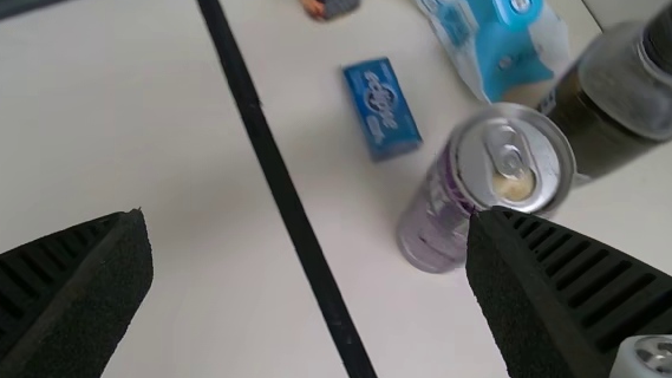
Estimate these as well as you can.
Question: If the blue-white packet at (502, 36) were knocked directly away from the dark bottle at (633, 89), would it slide toward the right or left edge of the picture?
(A) right (B) left
Answer: B

Question: If this photo were rotated 180 degrees, which side would the dark bottle at (633, 89) be on, left or right?
(A) left (B) right
Answer: A

